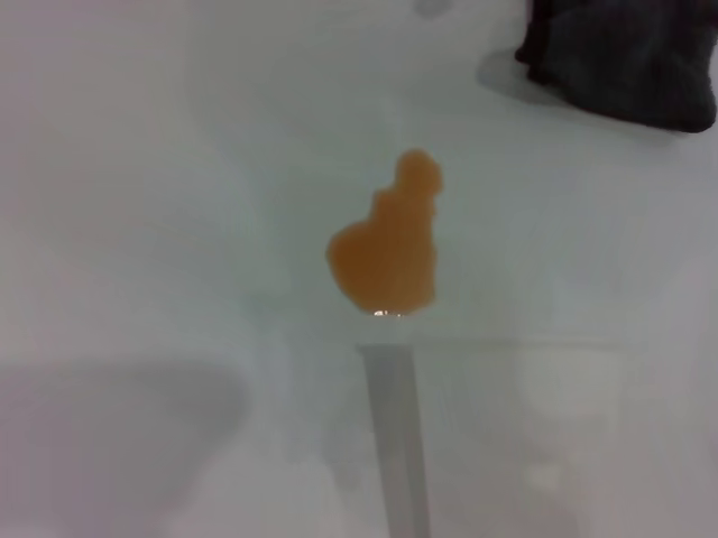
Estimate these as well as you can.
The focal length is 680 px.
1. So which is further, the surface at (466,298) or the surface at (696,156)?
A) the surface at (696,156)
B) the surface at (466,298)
A)
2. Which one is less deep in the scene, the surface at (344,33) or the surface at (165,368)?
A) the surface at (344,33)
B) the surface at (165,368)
B)
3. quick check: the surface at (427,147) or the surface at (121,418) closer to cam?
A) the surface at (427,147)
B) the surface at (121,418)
B)
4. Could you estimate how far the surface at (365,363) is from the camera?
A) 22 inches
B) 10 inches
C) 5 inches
B)
